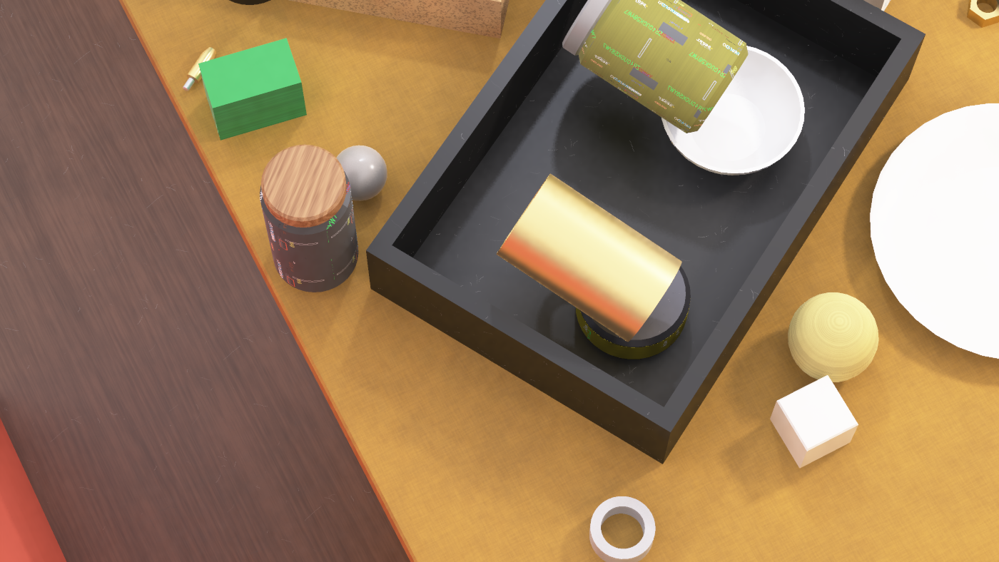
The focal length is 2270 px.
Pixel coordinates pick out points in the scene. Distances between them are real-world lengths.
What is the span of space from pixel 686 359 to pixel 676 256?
0.08m

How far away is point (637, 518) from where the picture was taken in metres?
1.66

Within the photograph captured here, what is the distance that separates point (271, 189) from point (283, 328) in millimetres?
885

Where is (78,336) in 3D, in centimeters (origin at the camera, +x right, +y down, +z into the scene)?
(-46.1, 6.1, 248.1)

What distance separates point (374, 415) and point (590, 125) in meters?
0.29

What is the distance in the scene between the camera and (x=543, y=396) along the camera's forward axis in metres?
1.70

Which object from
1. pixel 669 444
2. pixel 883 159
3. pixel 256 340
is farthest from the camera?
pixel 256 340

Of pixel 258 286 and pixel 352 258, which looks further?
pixel 258 286

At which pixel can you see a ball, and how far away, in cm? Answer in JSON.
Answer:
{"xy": [363, 171], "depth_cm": 172.2}

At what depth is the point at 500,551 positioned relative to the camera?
1653 mm

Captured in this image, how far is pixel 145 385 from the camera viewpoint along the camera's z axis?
2.46 meters

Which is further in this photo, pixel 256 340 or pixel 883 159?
pixel 256 340

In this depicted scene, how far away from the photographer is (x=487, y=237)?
1.74 metres

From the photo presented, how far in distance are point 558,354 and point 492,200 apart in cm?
17.7

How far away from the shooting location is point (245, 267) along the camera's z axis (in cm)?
251.3

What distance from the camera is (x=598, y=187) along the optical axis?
176.0 centimetres

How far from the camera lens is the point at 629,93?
1.71 metres

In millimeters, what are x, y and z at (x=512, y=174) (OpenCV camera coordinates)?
(10, -83, 1764)
